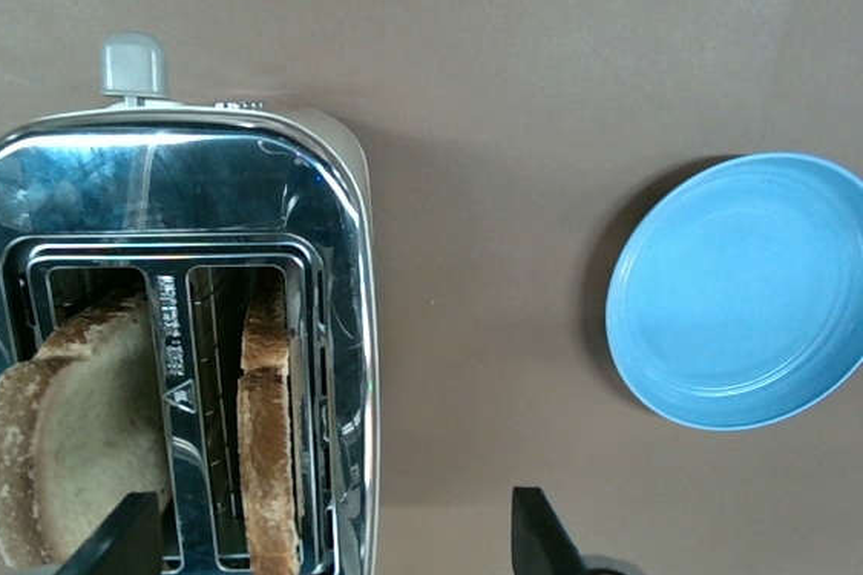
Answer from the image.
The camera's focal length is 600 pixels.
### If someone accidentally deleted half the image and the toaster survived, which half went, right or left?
right

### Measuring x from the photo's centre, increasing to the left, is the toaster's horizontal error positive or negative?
positive

